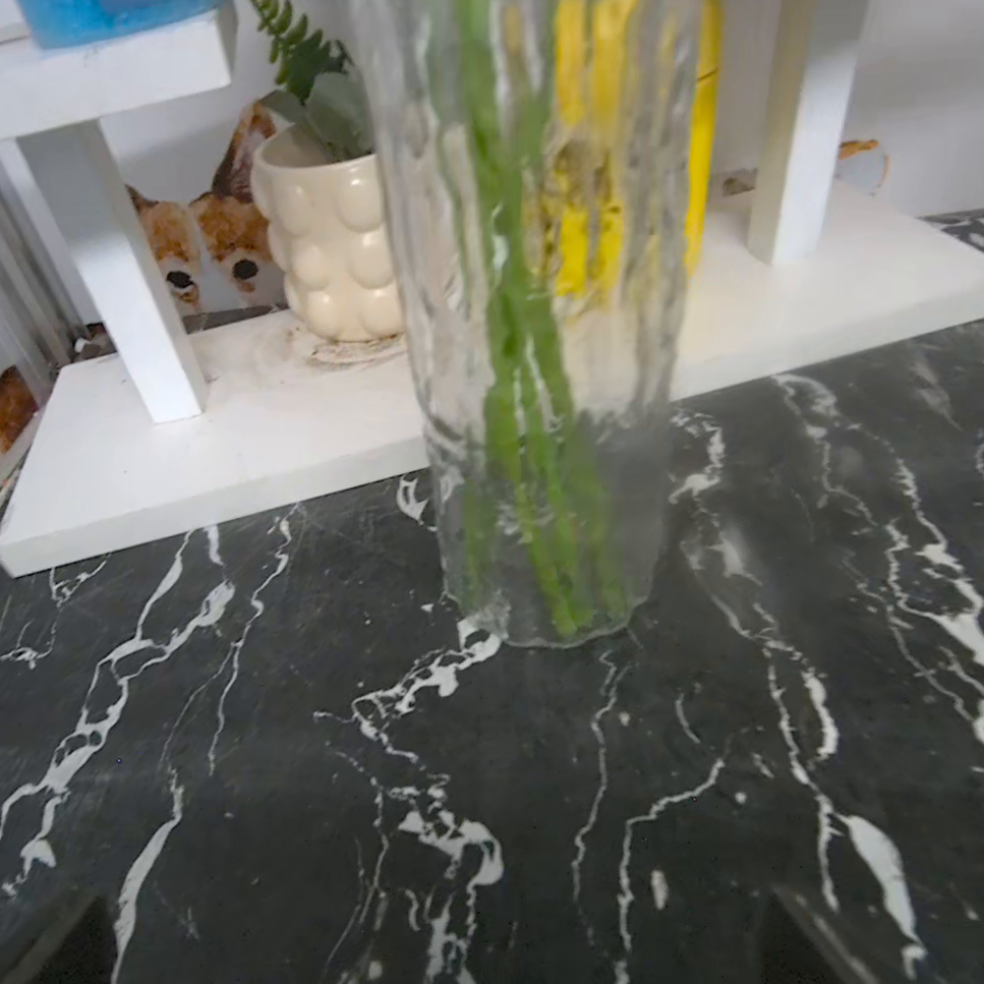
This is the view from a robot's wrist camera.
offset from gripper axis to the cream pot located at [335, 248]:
Left: 49 mm, up: 56 mm
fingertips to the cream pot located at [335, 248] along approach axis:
285 mm
